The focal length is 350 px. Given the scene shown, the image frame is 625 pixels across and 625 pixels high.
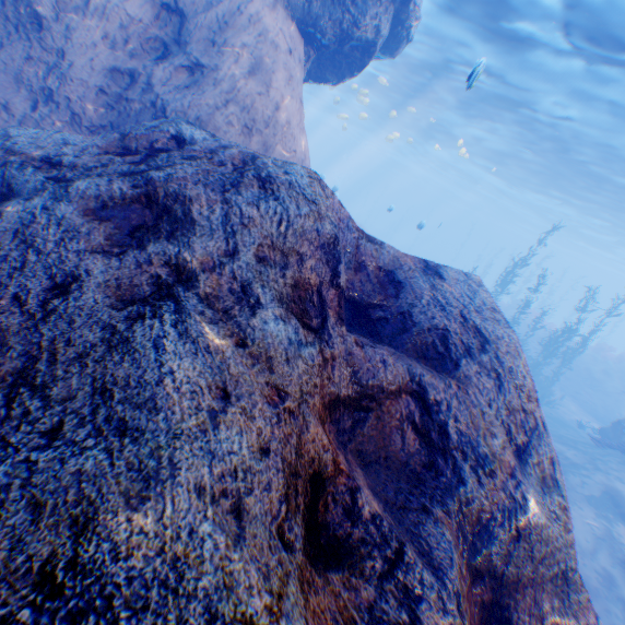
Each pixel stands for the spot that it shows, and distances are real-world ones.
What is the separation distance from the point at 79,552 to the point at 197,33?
861 centimetres

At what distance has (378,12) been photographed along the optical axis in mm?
8031

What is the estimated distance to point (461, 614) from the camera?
7.25 ft

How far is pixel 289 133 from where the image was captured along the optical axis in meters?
7.54

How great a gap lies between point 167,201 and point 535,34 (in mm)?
15108

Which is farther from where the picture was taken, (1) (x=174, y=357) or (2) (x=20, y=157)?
(2) (x=20, y=157)

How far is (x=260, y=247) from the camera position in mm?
2995

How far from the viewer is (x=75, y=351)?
1970 millimetres

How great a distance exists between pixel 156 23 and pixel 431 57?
15505 mm

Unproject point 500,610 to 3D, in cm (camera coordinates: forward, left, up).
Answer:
(284, -151, -239)

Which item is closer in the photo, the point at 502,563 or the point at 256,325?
the point at 256,325

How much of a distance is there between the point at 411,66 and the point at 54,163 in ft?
71.2

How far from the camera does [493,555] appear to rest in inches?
111

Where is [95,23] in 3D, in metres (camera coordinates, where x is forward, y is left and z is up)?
(6.34, 3.98, 5.31)

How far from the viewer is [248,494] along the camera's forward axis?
1692 millimetres

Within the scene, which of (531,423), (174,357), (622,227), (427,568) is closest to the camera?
(174,357)

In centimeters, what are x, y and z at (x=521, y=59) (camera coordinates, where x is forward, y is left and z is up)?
(1361, -825, 998)

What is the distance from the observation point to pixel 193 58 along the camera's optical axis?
669 cm

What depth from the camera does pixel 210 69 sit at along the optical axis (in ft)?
21.8

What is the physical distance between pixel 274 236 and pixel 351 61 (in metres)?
8.36

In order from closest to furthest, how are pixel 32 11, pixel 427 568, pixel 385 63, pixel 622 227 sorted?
1. pixel 427 568
2. pixel 32 11
3. pixel 385 63
4. pixel 622 227

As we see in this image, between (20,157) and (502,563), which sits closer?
(502,563)

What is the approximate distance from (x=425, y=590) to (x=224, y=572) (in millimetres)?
1431
